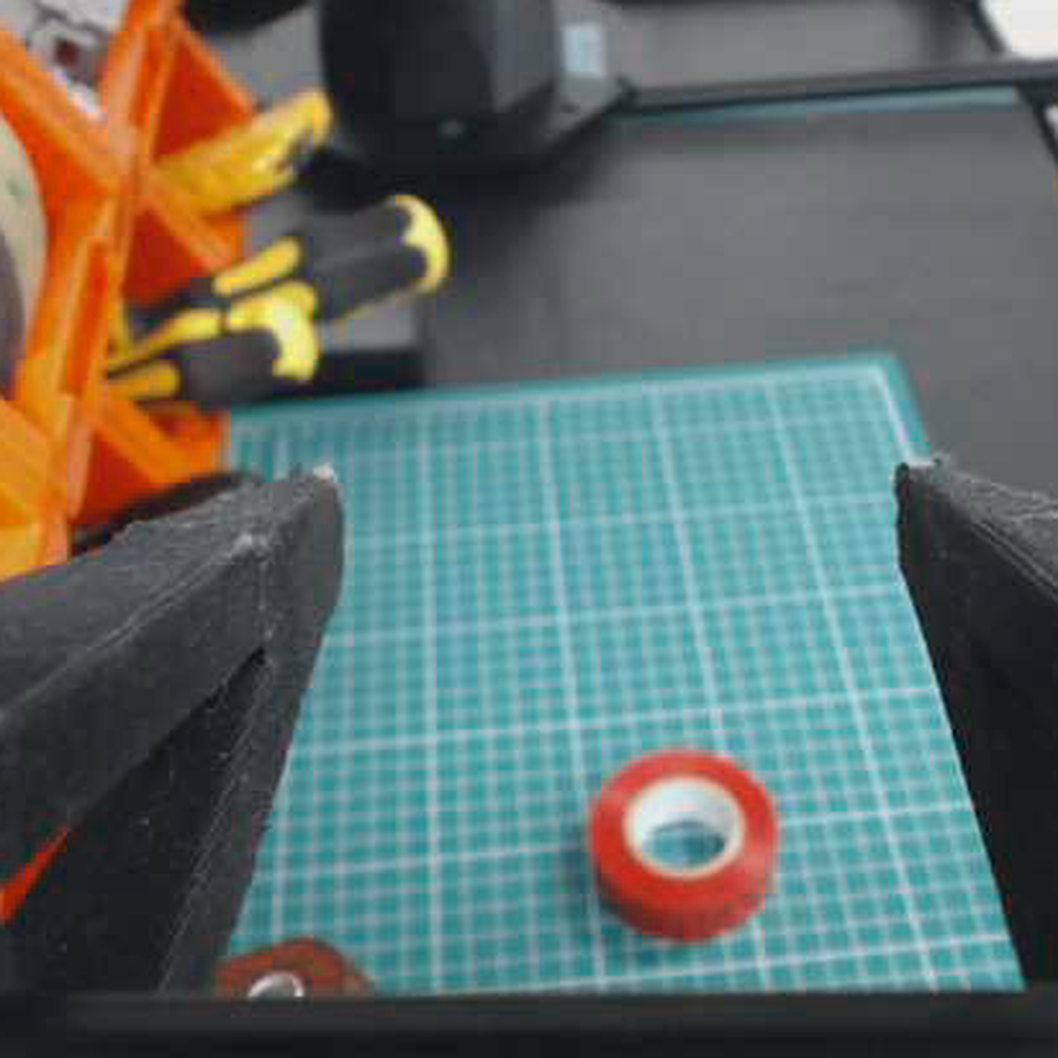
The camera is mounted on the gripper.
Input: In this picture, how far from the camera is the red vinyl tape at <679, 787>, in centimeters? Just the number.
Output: 53.5
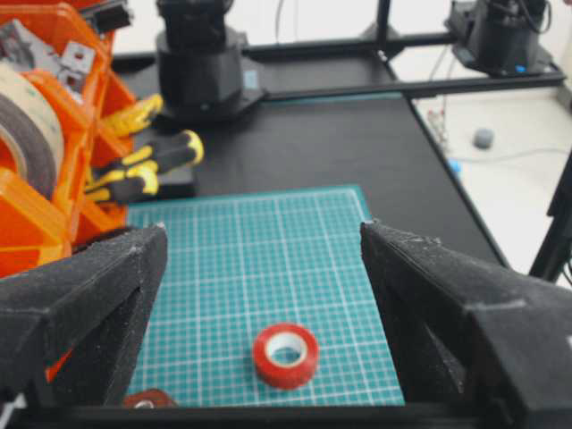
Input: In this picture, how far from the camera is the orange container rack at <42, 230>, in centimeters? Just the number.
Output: 28.9
